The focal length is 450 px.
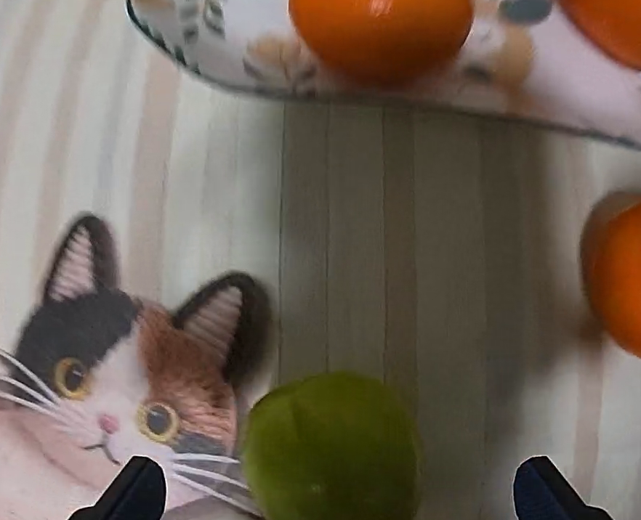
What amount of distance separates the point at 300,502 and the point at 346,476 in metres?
0.01

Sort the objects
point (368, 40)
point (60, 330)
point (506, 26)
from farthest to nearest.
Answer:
1. point (506, 26)
2. point (60, 330)
3. point (368, 40)

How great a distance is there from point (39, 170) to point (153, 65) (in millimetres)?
66

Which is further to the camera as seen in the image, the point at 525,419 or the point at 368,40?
the point at 525,419

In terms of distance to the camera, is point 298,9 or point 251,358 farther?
point 251,358

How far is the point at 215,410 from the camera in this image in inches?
5.94

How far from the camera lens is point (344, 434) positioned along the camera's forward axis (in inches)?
4.27

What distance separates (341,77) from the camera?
0.486 ft

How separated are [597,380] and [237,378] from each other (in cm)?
14.8

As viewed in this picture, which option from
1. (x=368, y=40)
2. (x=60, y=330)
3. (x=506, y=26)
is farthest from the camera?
(x=506, y=26)

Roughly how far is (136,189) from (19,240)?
0.189 ft

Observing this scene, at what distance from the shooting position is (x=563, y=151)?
173 mm

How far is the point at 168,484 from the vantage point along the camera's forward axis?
145 millimetres

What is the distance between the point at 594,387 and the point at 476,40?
15.8 cm

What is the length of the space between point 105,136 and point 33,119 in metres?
0.04

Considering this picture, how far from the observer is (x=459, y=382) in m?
0.16

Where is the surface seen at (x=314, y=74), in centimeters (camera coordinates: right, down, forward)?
(-0.3, -6.9, 15.6)

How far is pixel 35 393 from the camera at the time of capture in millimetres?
148

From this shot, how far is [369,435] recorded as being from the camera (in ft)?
0.36

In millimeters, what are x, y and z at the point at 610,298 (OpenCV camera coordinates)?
(105, 10, 137)

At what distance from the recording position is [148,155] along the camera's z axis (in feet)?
0.54

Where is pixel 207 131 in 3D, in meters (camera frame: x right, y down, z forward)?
(-0.044, -0.051, 0.167)
